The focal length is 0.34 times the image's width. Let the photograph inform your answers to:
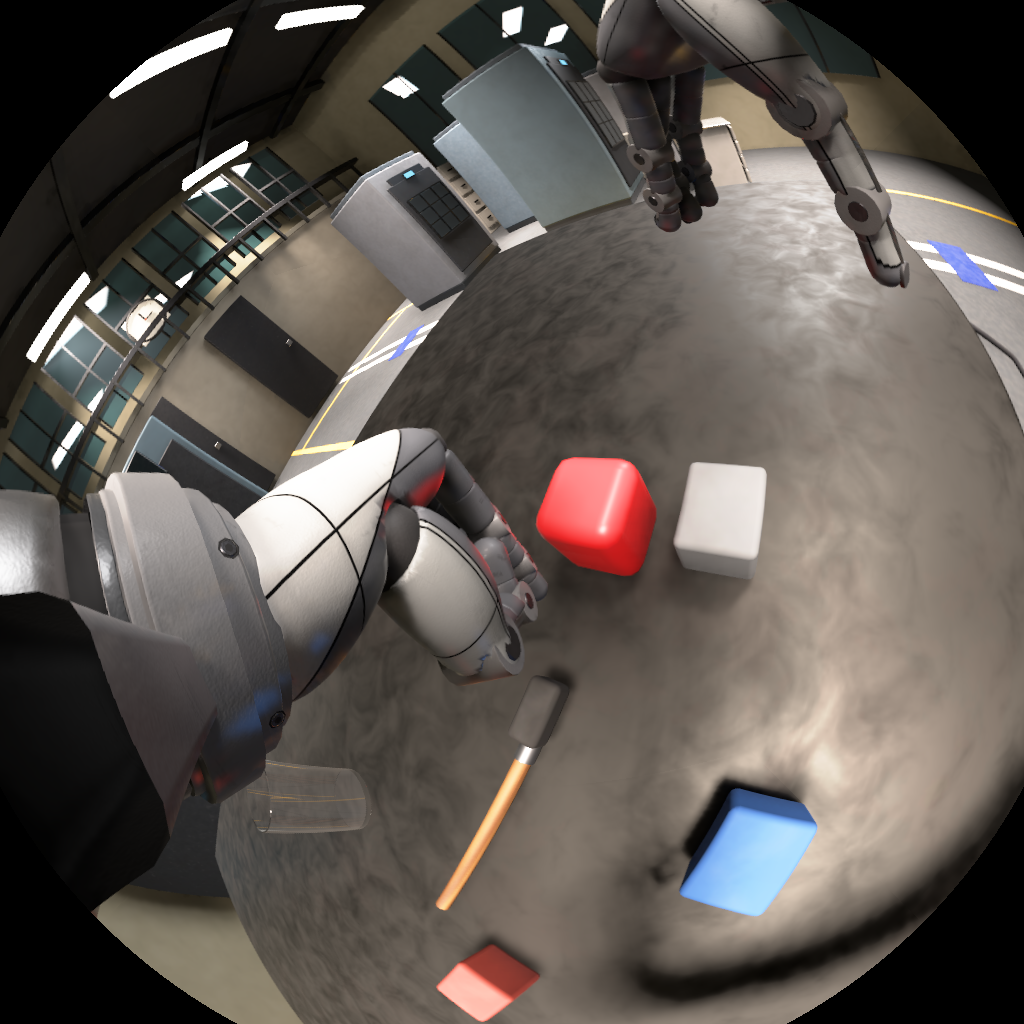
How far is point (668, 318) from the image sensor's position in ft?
1.382

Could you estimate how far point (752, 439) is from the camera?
279 mm

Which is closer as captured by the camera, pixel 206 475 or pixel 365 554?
pixel 365 554

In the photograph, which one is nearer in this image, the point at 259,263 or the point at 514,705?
the point at 514,705

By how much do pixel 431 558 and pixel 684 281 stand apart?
61.1cm

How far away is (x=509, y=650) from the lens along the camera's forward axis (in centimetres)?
10.5

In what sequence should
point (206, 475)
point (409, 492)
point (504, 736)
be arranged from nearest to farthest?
point (409, 492), point (504, 736), point (206, 475)

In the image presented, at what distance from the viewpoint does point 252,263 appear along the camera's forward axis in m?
3.960

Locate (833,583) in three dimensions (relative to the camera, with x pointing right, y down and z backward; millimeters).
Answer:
(248, 55, -185)

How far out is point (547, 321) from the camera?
1.972 feet

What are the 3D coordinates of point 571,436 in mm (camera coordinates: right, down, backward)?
(73, -93, -419)

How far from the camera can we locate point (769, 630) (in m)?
0.204

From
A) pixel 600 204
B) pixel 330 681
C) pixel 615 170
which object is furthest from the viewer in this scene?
pixel 600 204

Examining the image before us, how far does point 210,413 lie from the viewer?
4154mm

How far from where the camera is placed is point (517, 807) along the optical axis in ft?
0.778

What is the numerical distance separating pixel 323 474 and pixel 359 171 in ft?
31.325

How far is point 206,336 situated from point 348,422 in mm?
3510

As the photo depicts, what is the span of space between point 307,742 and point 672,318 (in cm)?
88.5

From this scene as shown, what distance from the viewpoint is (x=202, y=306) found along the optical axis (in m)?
3.987

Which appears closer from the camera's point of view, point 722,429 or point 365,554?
point 365,554

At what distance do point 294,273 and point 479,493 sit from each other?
761.1cm

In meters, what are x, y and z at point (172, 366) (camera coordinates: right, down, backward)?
(-5.555, -2.381, -3.433)

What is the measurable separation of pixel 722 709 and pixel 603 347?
0.476m
